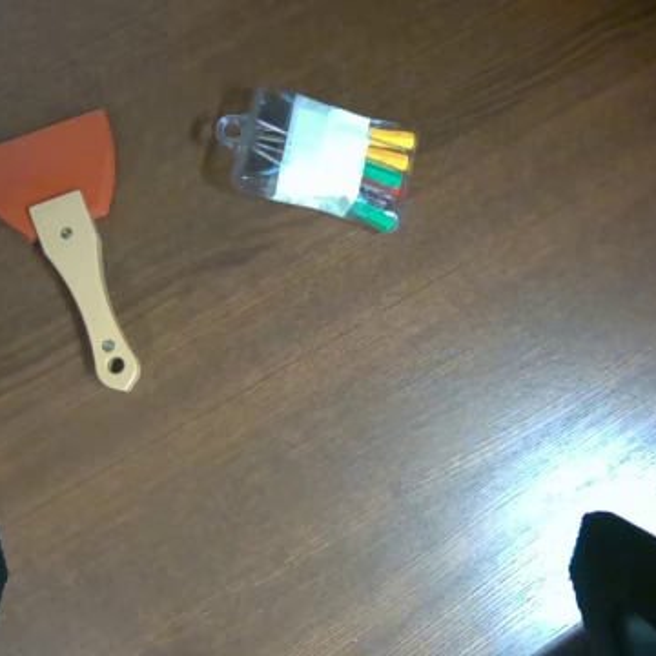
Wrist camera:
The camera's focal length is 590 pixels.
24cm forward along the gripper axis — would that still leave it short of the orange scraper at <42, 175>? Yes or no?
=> Yes
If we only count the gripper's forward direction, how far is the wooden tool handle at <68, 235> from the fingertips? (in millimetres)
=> 289mm
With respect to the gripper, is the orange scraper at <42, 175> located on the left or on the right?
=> Left
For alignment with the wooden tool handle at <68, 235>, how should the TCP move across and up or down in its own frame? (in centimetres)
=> 13.5cm left; 3.1cm down
